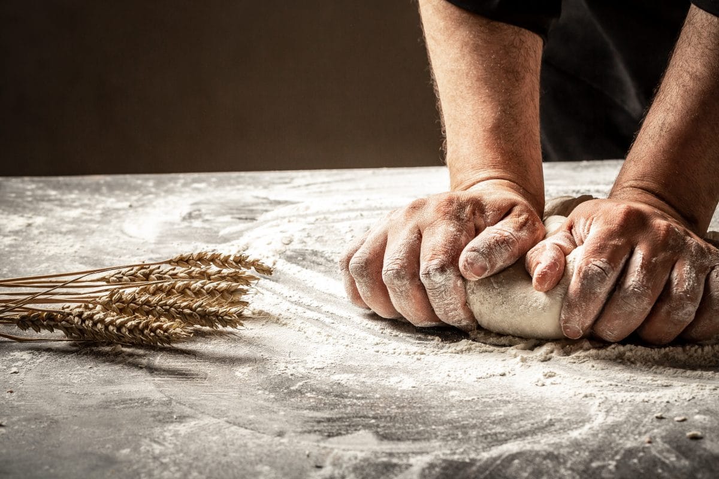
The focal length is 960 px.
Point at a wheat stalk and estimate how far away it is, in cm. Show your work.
Position in the image: (105, 327)
Edges: (3, 320), (191, 334)
Size in the image = √((191 - 3)² + (334 - 320)²) = 189 px
Physical size ≈ 11.5 cm
Depth = focal length × physical size / size in the image = 960 × 11.5 / 189 = 58.4 cm
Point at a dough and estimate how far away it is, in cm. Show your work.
Position in the image: (518, 291)
Edges: (498, 332), (585, 195)
Size in the image = √((585 - 498)² + (332 - 195)²) = 162 px
Physical size ≈ 9.9 cm
Depth = focal length × physical size / size in the image = 960 × 9.9 / 162 = 58.7 cm
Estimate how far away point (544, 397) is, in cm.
52.6
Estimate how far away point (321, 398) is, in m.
0.53
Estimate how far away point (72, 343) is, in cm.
60.6
